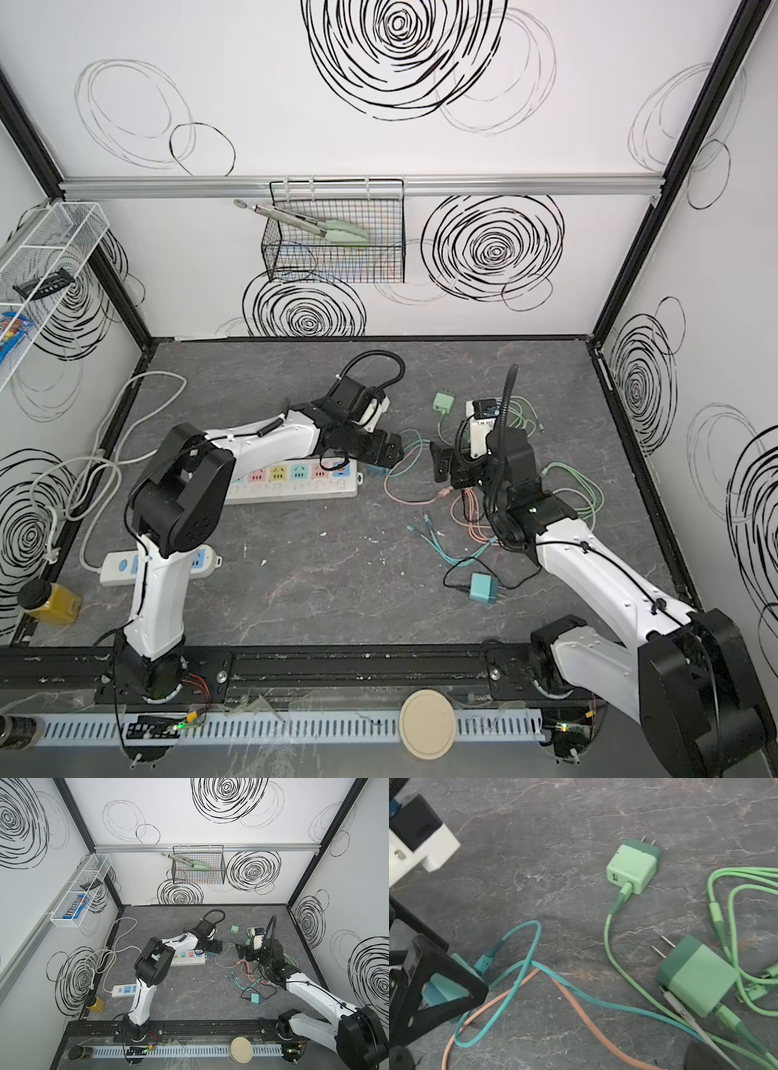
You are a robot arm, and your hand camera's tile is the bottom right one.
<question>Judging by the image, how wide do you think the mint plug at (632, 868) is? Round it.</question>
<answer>4cm.</answer>
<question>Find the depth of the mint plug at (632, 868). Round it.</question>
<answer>30cm.</answer>
